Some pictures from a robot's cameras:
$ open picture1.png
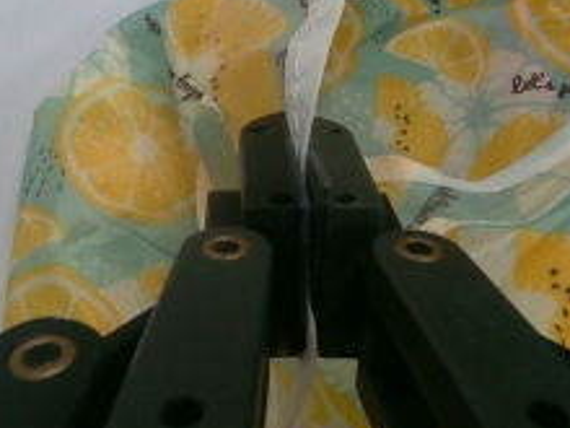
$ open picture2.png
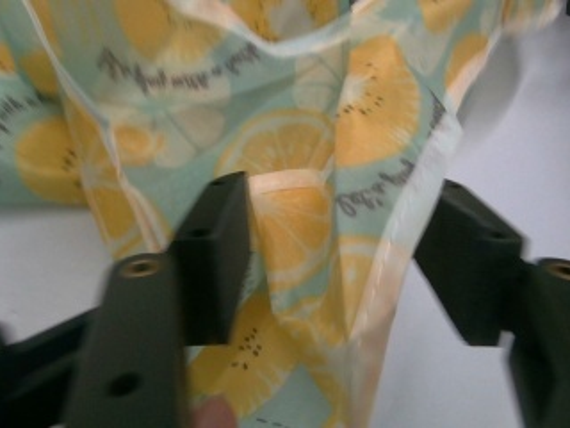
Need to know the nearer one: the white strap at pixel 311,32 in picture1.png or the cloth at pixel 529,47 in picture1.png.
white strap
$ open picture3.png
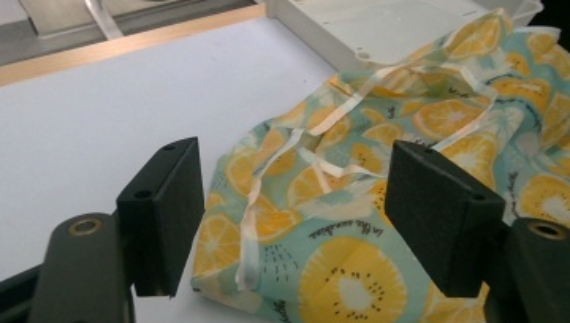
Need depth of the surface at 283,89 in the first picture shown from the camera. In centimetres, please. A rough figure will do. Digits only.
12
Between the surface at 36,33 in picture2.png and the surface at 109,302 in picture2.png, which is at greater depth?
surface at 36,33 in picture2.png
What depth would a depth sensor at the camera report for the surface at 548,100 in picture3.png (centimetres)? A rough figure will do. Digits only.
25
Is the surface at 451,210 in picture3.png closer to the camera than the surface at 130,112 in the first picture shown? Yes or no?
Yes
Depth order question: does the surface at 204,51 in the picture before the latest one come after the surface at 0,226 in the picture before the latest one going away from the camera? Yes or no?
No
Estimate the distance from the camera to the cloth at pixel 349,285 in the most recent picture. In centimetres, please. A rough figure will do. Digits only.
14
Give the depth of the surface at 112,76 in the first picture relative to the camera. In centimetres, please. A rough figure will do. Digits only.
18
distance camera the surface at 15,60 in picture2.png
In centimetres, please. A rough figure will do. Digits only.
14
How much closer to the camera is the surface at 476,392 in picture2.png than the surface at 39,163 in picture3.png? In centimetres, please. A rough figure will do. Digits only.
13
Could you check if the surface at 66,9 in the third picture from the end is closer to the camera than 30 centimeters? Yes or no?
Yes
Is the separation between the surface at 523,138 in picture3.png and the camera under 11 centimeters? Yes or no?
No
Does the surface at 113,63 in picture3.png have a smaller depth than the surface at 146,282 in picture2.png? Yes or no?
No
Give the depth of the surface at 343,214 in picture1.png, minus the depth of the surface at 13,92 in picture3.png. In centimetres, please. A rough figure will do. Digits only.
-22
